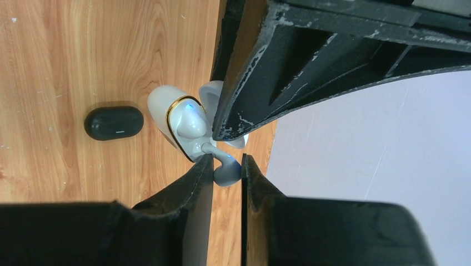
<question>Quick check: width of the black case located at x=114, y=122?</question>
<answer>Around 4 centimetres</answer>
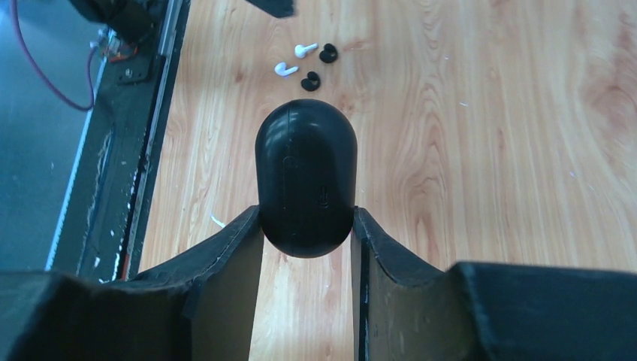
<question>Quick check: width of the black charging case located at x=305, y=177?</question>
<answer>Around 4 centimetres</answer>
